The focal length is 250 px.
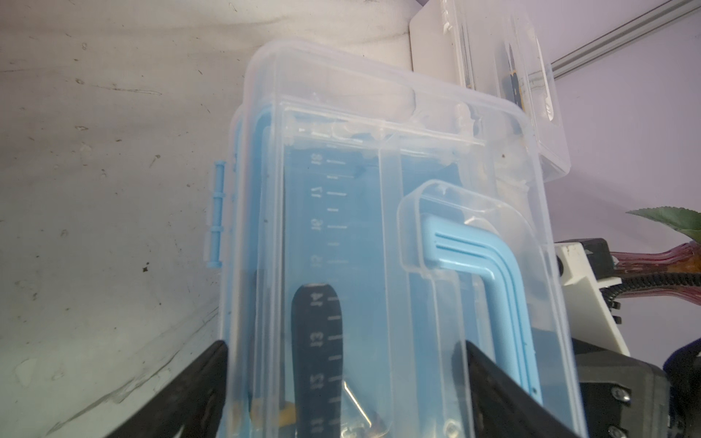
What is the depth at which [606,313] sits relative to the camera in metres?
0.175

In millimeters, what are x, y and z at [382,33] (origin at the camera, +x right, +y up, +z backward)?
(50, 226, -325)

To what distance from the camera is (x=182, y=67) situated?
0.174m

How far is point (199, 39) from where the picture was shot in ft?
0.602

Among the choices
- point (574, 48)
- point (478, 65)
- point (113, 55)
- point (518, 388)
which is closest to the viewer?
point (518, 388)

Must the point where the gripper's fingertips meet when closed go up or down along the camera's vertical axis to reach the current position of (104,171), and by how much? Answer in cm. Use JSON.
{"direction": "up", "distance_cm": 7.4}

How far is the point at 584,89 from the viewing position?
575 millimetres

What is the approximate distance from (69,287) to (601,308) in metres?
0.331

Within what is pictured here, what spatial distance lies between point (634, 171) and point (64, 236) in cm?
85.8

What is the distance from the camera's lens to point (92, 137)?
0.140 metres

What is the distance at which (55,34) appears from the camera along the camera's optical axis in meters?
0.138

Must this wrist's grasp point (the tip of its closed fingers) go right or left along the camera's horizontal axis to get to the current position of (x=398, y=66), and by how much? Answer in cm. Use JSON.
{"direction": "right", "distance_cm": 7.2}

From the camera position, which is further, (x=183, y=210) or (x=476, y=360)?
(x=183, y=210)

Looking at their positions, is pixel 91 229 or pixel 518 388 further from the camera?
pixel 91 229

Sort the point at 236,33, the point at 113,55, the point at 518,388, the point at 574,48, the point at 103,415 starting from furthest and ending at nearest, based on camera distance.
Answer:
1. the point at 574,48
2. the point at 236,33
3. the point at 113,55
4. the point at 103,415
5. the point at 518,388

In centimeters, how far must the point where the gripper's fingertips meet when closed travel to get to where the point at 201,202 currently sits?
13.6

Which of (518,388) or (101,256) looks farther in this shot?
(101,256)

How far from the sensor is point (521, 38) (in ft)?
1.148

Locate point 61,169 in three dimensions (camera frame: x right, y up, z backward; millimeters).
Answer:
(-152, 23, -131)

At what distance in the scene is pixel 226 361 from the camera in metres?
0.089

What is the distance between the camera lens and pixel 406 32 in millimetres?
363

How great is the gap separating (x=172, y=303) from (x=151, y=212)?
0.176 feet

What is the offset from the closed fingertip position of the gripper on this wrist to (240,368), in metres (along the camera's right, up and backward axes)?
(-0.034, 0.004, 0.015)

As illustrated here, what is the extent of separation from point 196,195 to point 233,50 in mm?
116

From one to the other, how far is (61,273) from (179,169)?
7.7cm

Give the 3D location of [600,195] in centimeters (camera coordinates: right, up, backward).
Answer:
(57.7, 4.3, -55.3)

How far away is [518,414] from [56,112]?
23.6 cm
